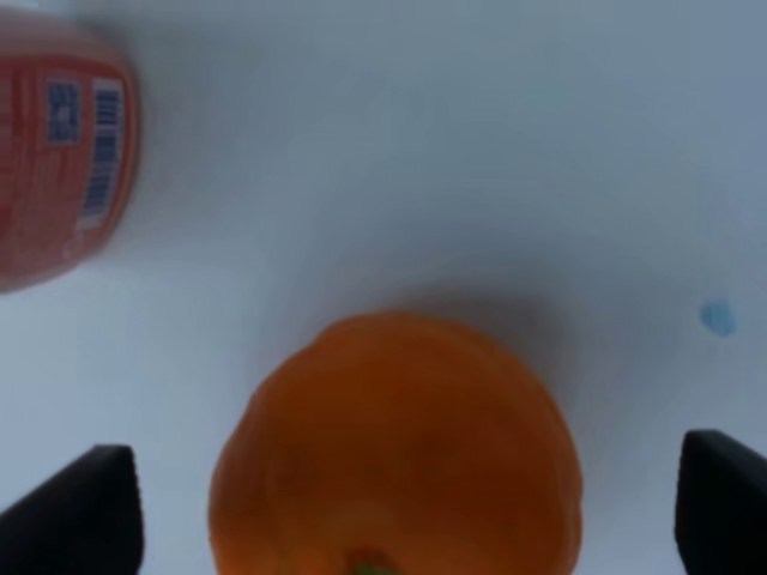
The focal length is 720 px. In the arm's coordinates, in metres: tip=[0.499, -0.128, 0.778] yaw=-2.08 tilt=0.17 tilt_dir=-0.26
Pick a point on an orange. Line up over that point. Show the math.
Orange: at (396, 443)
Spot straight below the gripper: (409, 478)
Gap right in the picture ≈ -0.002 m
Gap up in the picture ≈ 0.004 m
Picture right, in the arm's axes = (cos(yaw), sin(yaw)) = (cos(-2.08), sin(-2.08)) = (-0.487, -0.873)
Picture up, in the arm's axes = (-sin(yaw), cos(yaw)) = (0.873, -0.487)
Move = gap right × picture right + gap up × picture up = -0.002 × (-0.487, -0.873) + 0.004 × (0.873, -0.487) = (0.004, 0.000) m
Goal = tip + move = (0.499, -0.128) + (0.004, 0.000) = (0.503, -0.128) m
Distance to move = √(0.004² + 0.000²) = 0.004 m
Lined up to begin with (within 0.02 m)? 0.004 < 0.02, so yes
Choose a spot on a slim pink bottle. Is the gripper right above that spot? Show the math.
Slim pink bottle: at (60, 144)
Spot straight below the gripper: (409, 478)
Gap right in the picture ≈ -0.062 m
Gap up in the picture ≈ 0.054 m
Picture right, in the arm's axes = (cos(yaw), sin(yaw)) = (cos(-2.08), sin(-2.08)) = (-0.487, -0.873)
Picture up, in the arm's axes = (-sin(yaw), cos(yaw)) = (0.873, -0.487)
Move = gap right × picture right + gap up × picture up = -0.062 × (-0.487, -0.873) + 0.054 × (0.873, -0.487) = (0.077, 0.028) m
Goal = tip + move = (0.499, -0.128) + (0.077, 0.028) = (0.576, -0.100) m
Distance to move = √(0.077² + 0.028²) = 0.082 m
Lined up (within 0.02 m)? 0.082 ≥ 0.02, so no
